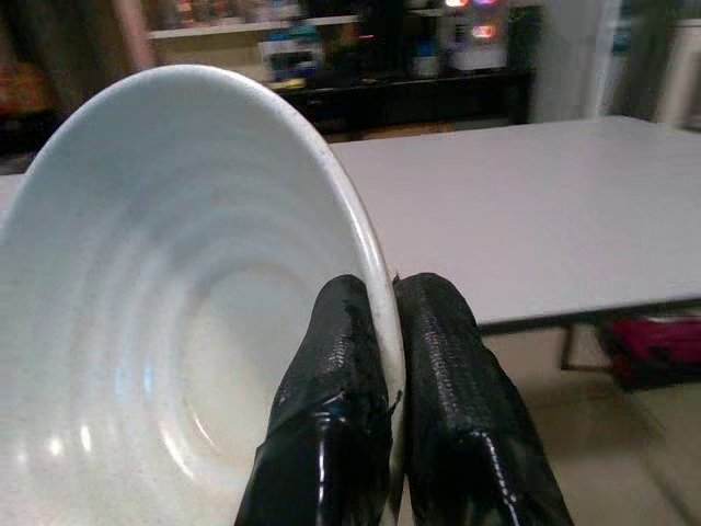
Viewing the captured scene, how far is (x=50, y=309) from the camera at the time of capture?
147 mm

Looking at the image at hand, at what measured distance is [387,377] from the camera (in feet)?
0.23

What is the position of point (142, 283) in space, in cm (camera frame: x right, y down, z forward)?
(-7.0, 0.8, 15.0)

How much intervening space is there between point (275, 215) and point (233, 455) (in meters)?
0.07

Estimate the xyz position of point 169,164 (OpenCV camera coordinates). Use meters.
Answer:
(-0.054, -0.028, 0.133)

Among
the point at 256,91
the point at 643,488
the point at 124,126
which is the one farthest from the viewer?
the point at 643,488

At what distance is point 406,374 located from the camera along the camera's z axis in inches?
2.77

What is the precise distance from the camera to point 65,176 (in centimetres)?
13.7

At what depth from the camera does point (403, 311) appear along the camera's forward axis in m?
0.08

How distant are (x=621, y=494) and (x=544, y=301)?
0.76 metres

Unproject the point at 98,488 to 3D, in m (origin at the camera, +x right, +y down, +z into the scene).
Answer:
(-0.077, 0.070, 0.136)

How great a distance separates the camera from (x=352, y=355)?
63mm

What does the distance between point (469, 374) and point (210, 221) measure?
10.1 centimetres

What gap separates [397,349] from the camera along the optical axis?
7.0cm

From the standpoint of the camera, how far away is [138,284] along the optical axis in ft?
0.49

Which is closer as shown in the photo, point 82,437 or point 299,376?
point 299,376

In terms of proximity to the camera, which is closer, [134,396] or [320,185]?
[320,185]

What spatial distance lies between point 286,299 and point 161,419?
2.36 inches

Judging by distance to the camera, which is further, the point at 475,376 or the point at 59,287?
the point at 59,287

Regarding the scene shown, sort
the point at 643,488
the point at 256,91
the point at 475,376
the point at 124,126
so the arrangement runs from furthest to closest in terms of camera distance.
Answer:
the point at 643,488 > the point at 124,126 > the point at 256,91 > the point at 475,376

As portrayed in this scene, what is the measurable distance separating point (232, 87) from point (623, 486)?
3.481ft

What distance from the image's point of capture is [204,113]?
111 mm

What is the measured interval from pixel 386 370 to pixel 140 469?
109 millimetres
